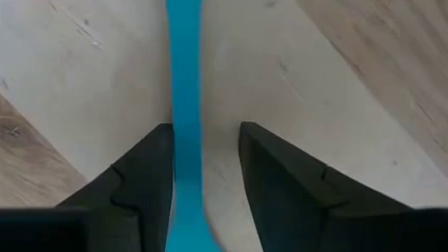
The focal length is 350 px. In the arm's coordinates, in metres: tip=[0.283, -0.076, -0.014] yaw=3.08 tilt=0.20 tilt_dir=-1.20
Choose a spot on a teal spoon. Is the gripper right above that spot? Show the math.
Teal spoon: at (182, 11)
Going straight down, the gripper lands at: (211, 137)
Offset right in the image: about -0.009 m
Offset up in the image: about 0.039 m
Image right, in the arm's axes = (cos(yaw), sin(yaw)) = (cos(3.08), sin(3.08)) = (-0.998, 0.062)
Image up, in the arm's axes = (-sin(yaw), cos(yaw)) = (-0.062, -0.998)
Move = offset right * image right + offset up * image up = -0.009 * (-0.998, 0.062) + 0.039 * (-0.062, -0.998) = (0.007, -0.039) m
New position = tip + move = (0.283, -0.076) + (0.007, -0.039) = (0.290, -0.115) m
Length of the move = sqrt(0.007^2 + (-0.039)^2) = 0.040 m
Lined up (within 0.02 m)? 0.040 >= 0.02, so no
